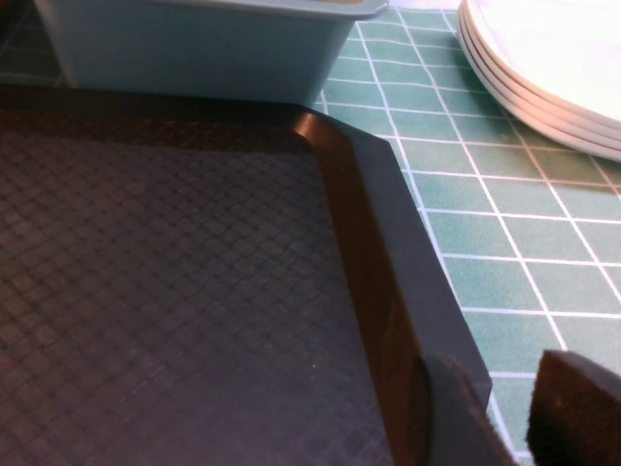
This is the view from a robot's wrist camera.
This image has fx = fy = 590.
Q: how far apart the point at (13,32) and the point at (579,194)
In cm, please. A rough figure will do. Tell me briefly.
A: About 43 centimeters, straight-line.
Q: How far does the point at (481,261) lie from the point of view of this shot in cm? A rough figure will do. Tell me briefly.
A: It's 34 centimeters away.
Q: What's the distance to the point at (579,194) from the camera position in cm? A rough figure will do. Tell me briefly.
A: It's about 41 centimeters away.
Q: Please report the distance between the lens and the point at (203,26). In cm, please. A rough figure will do. Tell me briefly.
A: About 35 centimeters.
Q: How far is the point at (201,143) to the point at (56,424) in cm? A rough figure will do. Tell me briefly.
A: Approximately 20 centimeters.
